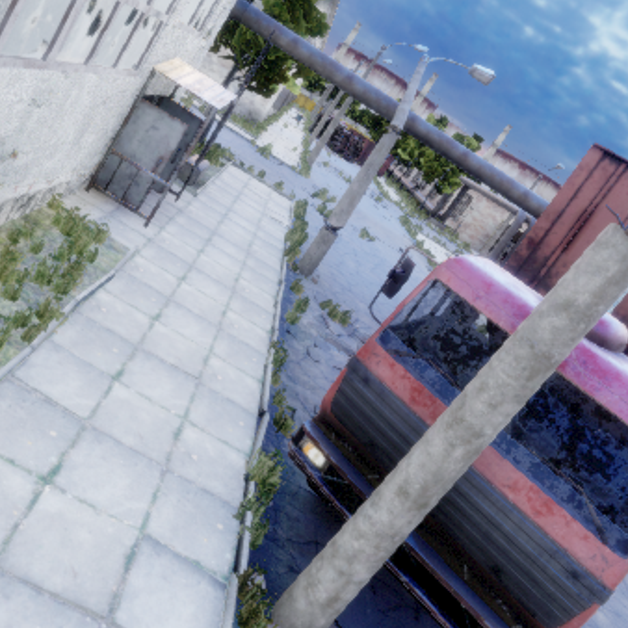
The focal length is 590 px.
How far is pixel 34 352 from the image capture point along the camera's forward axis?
699 centimetres

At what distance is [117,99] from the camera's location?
10.6 metres

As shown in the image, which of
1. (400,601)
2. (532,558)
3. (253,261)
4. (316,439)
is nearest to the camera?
(532,558)

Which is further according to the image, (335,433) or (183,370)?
(183,370)

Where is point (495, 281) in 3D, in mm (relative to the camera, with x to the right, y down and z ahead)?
(1848, -371, 6170)

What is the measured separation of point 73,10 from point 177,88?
300 inches

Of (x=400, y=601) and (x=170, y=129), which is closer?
(x=400, y=601)

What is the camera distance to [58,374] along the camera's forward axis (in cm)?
697

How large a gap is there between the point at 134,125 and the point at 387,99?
7.80 meters

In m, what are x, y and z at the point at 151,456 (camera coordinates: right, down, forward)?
(-1.83, 1.54, 6.90)

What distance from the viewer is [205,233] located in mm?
14493

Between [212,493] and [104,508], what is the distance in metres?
1.40

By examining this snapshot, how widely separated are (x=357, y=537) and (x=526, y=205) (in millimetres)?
14582

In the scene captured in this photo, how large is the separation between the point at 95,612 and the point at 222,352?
521 centimetres

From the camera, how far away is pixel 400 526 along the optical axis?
17.7 feet

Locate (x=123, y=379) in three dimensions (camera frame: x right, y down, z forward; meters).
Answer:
(-2.44, 0.79, 7.71)

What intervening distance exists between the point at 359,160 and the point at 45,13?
188ft

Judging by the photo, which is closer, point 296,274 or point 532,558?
point 532,558

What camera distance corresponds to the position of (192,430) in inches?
305

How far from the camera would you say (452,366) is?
730cm

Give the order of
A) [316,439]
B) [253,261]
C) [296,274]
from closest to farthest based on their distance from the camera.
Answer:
1. [316,439]
2. [253,261]
3. [296,274]

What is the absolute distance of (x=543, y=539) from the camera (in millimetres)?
5452

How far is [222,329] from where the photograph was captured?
1059 centimetres
